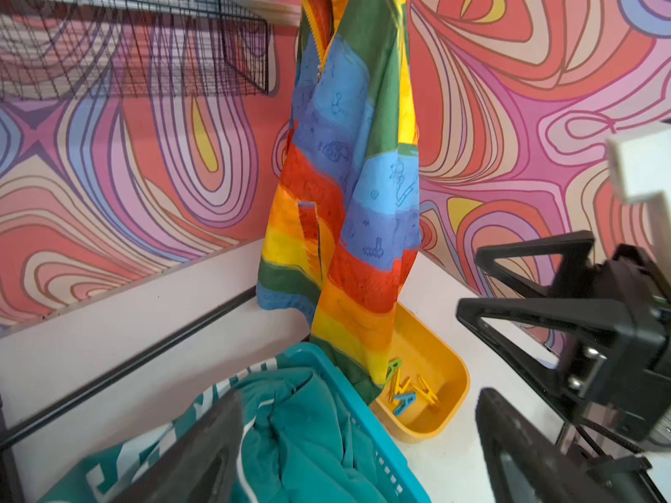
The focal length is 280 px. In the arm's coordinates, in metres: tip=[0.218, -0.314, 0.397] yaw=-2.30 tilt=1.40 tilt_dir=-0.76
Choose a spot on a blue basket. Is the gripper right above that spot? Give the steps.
Blue basket: at (303, 353)
Spot straight below the gripper: below the image
Gap right in the image ≈ -0.037 m
Gap up in the image ≈ 0.198 m
Image right, in the arm's axes = (cos(yaw), sin(yaw)) = (cos(-2.30), sin(-2.30)) = (-0.666, -0.746)
Image up, in the arm's axes = (-sin(yaw), cos(yaw)) = (0.746, -0.666)
Move = gap right · image right + gap up · image up = -0.037 · (-0.666, -0.746) + 0.198 · (0.746, -0.666) = (0.172, -0.104) m
Goal = tip + move = (0.218, -0.314) + (0.172, -0.104) = (0.390, -0.418) m
Distance to move = √(0.172² + (-0.104)²) = 0.201 m
Lined up (within 0.02 m)? 0.201 ≥ 0.02, so no
